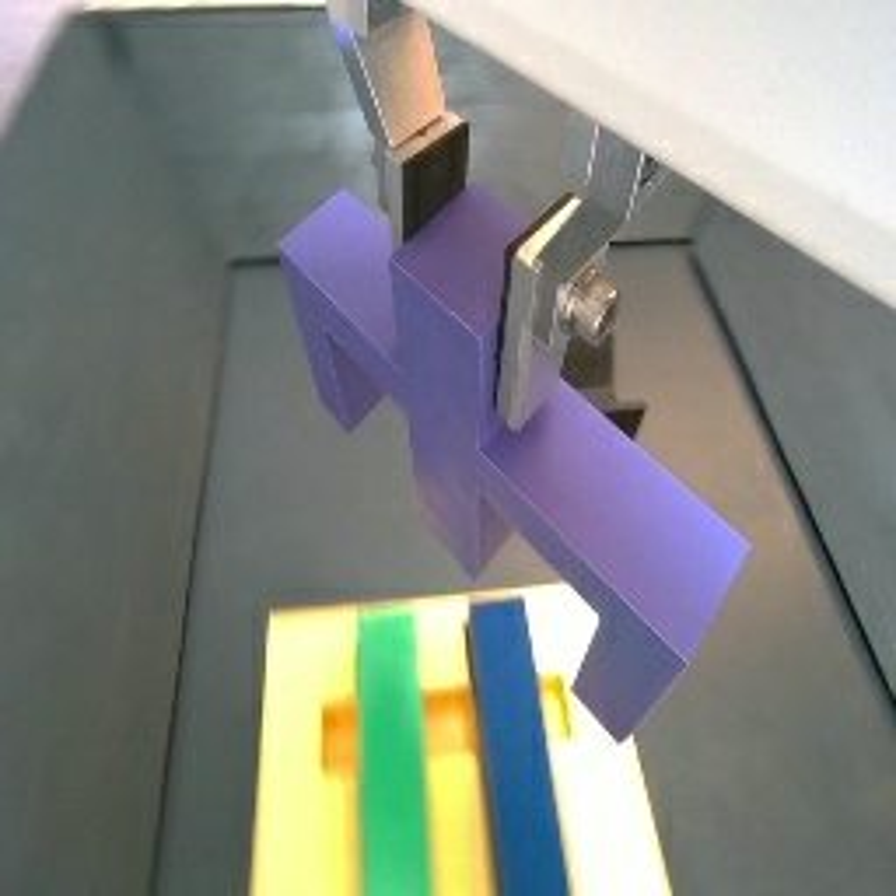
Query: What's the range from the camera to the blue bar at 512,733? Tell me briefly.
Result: It's roughly 31.6 cm from the lens.
